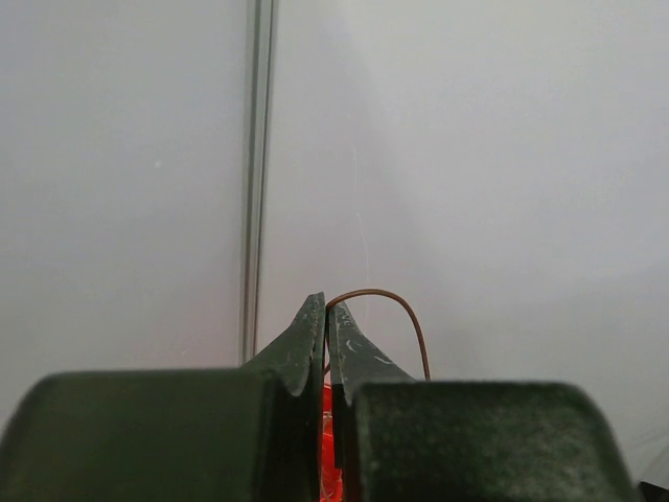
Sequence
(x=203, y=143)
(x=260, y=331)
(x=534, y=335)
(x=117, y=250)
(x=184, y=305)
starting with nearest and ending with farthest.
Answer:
(x=117, y=250) → (x=203, y=143) → (x=184, y=305) → (x=534, y=335) → (x=260, y=331)

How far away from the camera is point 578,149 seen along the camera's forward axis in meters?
0.552

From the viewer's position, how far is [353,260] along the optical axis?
2.351ft

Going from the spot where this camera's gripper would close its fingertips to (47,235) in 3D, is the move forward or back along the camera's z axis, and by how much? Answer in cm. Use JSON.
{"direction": "forward", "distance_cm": 20.9}

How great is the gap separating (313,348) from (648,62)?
617 millimetres

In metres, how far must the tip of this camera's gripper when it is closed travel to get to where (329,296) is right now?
0.618

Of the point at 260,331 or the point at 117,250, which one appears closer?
the point at 117,250

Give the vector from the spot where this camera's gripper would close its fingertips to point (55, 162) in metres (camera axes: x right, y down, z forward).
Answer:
(-0.242, -0.100, 0.202)

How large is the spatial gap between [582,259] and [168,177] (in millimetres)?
598

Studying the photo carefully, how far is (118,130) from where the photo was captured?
16.14 inches

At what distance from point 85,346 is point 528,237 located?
1.975 ft

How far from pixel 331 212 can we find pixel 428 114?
218 mm

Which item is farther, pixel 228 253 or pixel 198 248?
pixel 228 253

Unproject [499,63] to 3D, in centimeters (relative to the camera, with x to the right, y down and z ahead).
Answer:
(21.8, -25.6, 53.9)

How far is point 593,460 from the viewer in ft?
0.098

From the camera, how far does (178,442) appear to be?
36 mm

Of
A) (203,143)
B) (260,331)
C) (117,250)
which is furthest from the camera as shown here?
(260,331)

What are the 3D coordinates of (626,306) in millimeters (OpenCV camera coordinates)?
(450, 81, 624)

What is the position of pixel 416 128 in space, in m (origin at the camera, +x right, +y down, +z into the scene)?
(0.118, -0.186, 0.598)

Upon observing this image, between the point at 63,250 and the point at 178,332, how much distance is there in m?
0.253

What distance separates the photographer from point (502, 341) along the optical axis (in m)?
0.709

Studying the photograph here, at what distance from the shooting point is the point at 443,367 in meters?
0.768

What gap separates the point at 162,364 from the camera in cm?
57.8

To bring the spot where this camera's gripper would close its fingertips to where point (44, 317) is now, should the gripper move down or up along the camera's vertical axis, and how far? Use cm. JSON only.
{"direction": "down", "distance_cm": 3.8}

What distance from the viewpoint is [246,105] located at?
633 millimetres

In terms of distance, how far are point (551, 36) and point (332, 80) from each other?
29.4 centimetres
